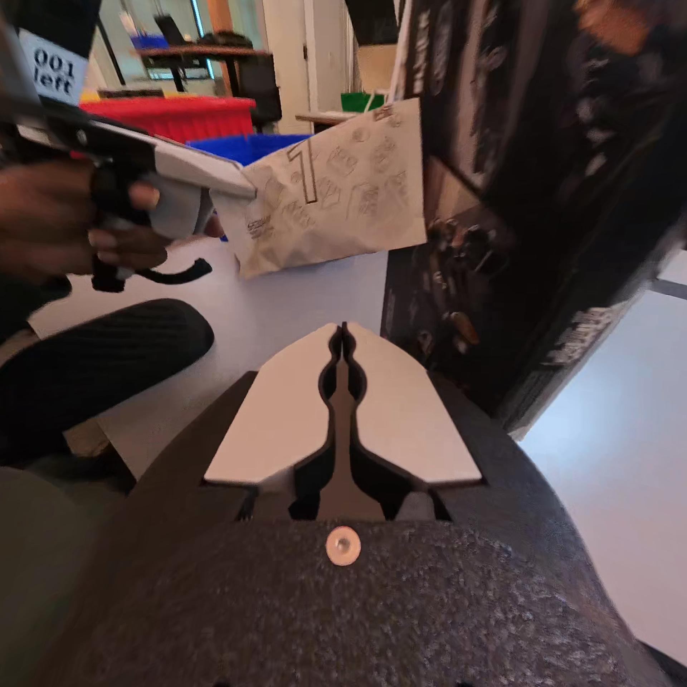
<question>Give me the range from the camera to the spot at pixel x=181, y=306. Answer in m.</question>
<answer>0.340 meters</answer>
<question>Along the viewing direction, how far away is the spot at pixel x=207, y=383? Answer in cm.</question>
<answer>27.8 centimeters</answer>
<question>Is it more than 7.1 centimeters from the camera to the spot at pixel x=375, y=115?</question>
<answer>yes</answer>
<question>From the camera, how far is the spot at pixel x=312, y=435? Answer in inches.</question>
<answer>2.9 inches</answer>
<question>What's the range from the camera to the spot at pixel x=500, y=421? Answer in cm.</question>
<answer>17.4 centimeters</answer>
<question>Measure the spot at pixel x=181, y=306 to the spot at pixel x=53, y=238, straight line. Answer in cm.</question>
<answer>14.0 centimeters</answer>
